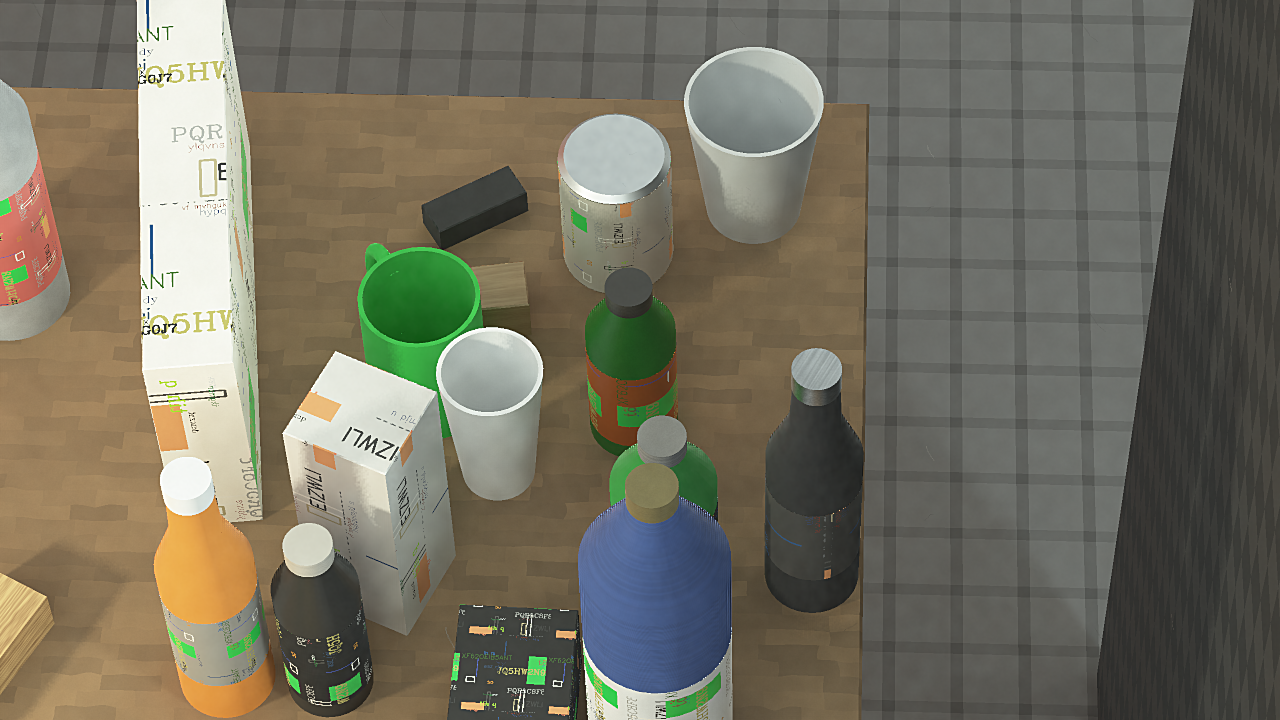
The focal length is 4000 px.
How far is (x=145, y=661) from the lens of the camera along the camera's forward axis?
2.53 metres

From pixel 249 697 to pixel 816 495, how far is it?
1.244 feet

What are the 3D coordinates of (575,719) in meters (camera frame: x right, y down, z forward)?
(-0.040, 0.223, 2.484)

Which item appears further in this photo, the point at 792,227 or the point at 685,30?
the point at 685,30

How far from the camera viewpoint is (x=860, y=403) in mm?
2625

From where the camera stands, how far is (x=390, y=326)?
2623mm

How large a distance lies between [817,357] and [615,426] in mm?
247

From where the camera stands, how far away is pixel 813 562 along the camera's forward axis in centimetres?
248.5

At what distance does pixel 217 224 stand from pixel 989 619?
3.800 feet

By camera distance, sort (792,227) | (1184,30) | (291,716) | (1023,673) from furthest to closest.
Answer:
(1184,30)
(1023,673)
(792,227)
(291,716)

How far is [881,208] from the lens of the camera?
12.161 ft

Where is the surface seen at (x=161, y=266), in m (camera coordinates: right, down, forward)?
(-0.296, -0.058, 2.476)

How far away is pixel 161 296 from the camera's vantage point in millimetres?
2463

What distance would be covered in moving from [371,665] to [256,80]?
1.40m

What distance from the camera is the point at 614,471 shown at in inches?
96.58

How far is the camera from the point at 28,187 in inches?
100.74

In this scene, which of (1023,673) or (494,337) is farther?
(1023,673)
